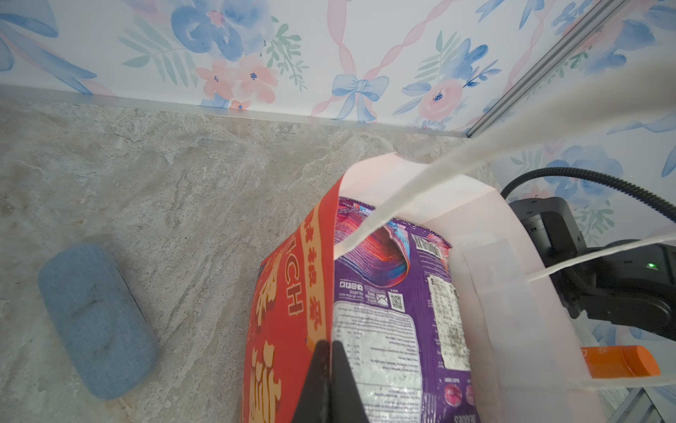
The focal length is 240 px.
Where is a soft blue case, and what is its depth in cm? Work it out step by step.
Pixel: (96, 319)
Edge pixels: (61, 252), (134, 387)
Size in pixels = √((134 − 61)² + (387 − 252)²) = 153 px
Real size ≈ 15.9 cm
Depth = focal length × real size / size in pixels = 240 × 15.9 / 153 = 24.9 cm
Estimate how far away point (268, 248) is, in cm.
37.5
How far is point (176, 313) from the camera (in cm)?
29.6
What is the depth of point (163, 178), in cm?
36.4
